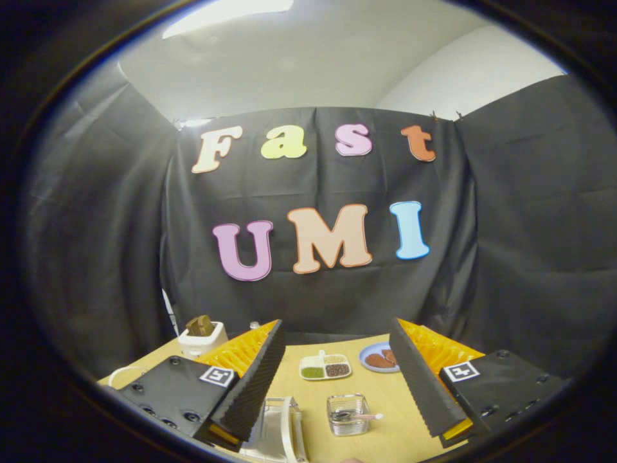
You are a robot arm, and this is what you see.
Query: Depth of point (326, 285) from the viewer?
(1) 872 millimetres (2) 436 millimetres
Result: (1) 872 millimetres
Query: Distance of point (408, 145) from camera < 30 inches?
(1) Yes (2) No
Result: (2) No
